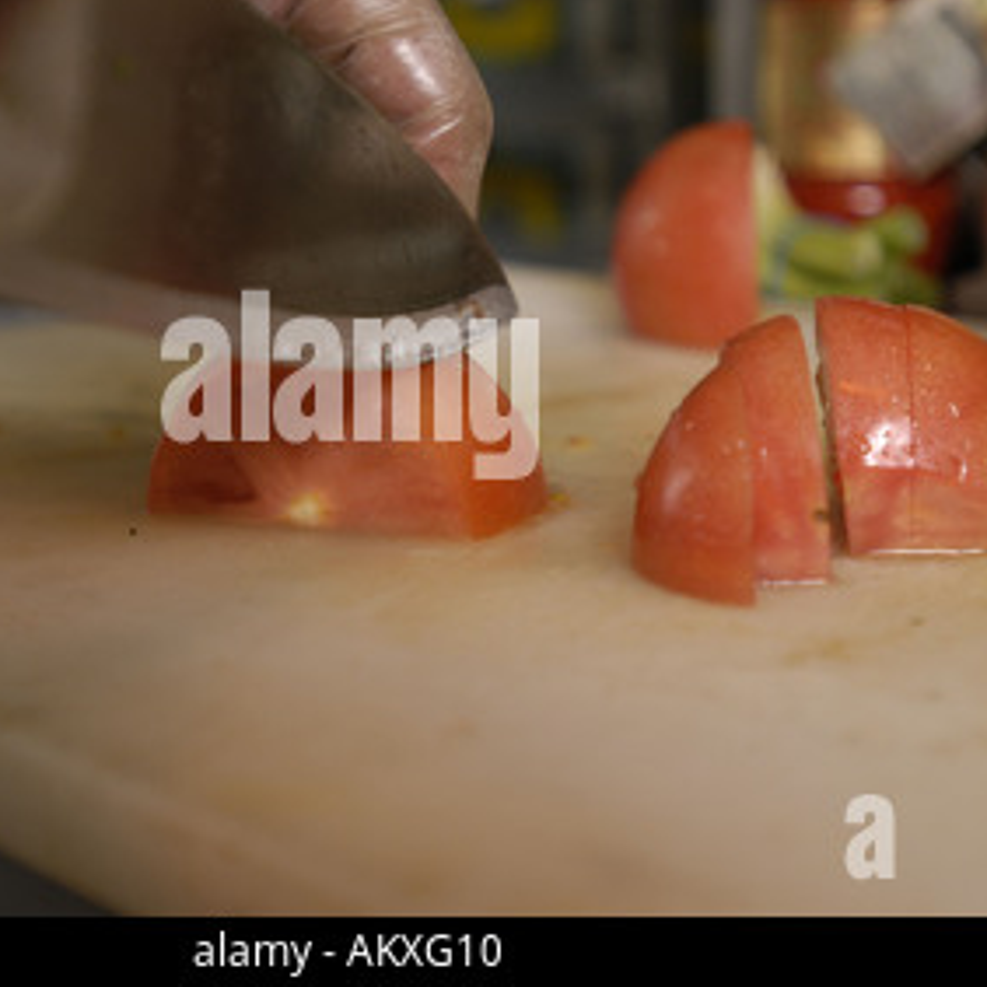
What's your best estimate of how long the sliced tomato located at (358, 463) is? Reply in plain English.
Along its longest axis, the sliced tomato located at (358, 463) measures 6.8 cm.
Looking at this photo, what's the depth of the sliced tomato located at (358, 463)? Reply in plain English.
The range from the camera to the sliced tomato located at (358, 463) is 46.7 cm.
